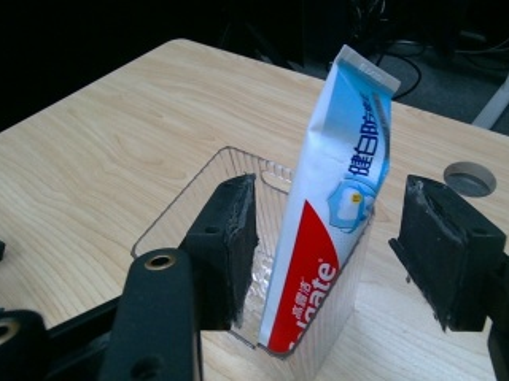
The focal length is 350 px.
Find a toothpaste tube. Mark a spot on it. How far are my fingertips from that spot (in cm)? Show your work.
Where the fingertips would meet: at (328, 210), depth ~ 11.2 cm
Toothpaste tube: at (342, 162), depth ~ 16.8 cm
Ahead = object depth - fingertip depth = 16.8 - 11.2 = 5.6 cm
Right of the fingertips ~ 1.1 cm
Down from the fingertips ~ -2.0 cm
Total distance = sqrt(ahead**2 + right**2 + down**2) = sqrt(5.6**2 + 1.1**2 + (-2.0)**2) = 6.0 cm
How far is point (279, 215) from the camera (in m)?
0.249
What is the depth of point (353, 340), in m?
0.250
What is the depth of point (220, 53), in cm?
56.3
